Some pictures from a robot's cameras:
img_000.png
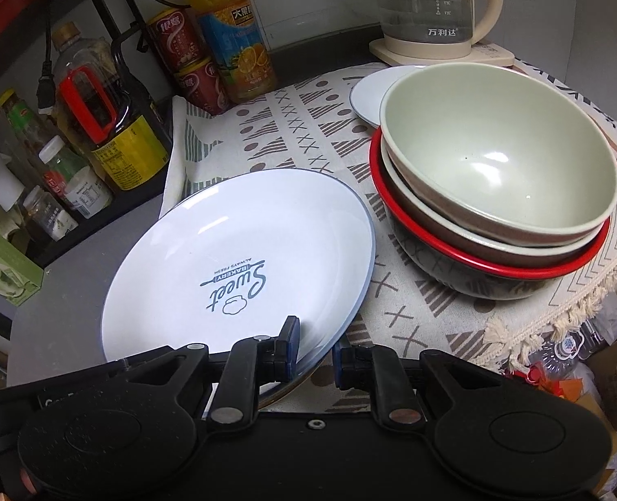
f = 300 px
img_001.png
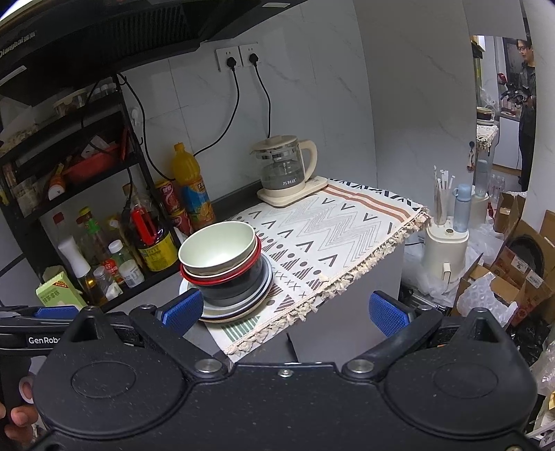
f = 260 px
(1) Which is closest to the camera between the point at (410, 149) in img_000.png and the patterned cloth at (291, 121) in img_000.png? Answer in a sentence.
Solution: In the comparison between the point at (410, 149) in img_000.png and the patterned cloth at (291, 121) in img_000.png, the closer to the camera is the point at (410, 149) in img_000.png.
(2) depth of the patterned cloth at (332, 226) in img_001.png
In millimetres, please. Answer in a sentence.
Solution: The camera sees the patterned cloth at (332, 226) in img_001.png at a depth of 686 mm.
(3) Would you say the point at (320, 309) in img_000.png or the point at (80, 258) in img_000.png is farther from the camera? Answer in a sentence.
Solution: Between the point at (320, 309) in img_000.png and the point at (80, 258) in img_000.png, the object deeper in the scene is the point at (80, 258) in img_000.png.
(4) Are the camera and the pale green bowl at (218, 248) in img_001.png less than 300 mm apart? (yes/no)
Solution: no
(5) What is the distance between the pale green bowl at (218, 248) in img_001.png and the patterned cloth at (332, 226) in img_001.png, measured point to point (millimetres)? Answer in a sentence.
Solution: The segment joining the pale green bowl at (218, 248) in img_001.png and the patterned cloth at (332, 226) in img_001.png has a length of 312 mm.
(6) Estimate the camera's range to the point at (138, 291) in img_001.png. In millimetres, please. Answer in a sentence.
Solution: The photo places the point at (138, 291) in img_001.png at a depth of 602 mm.
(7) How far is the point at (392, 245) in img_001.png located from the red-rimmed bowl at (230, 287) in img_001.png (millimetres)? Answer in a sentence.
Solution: The red-rimmed bowl at (230, 287) in img_001.png lies at a distance from the point at (392, 245) in img_001.png of about 416 mm.
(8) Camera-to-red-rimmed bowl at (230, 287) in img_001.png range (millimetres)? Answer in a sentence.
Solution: The red-rimmed bowl at (230, 287) in img_001.png lies at roughly 449 mm from the camera.
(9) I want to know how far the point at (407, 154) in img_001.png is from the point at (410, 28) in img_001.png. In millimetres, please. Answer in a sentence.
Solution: The segment joining the point at (407, 154) in img_001.png and the point at (410, 28) in img_001.png has a length of 659 mm.
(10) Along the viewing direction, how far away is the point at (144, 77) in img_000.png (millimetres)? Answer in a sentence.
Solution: The camera sees the point at (144, 77) in img_000.png at a depth of 376 mm.
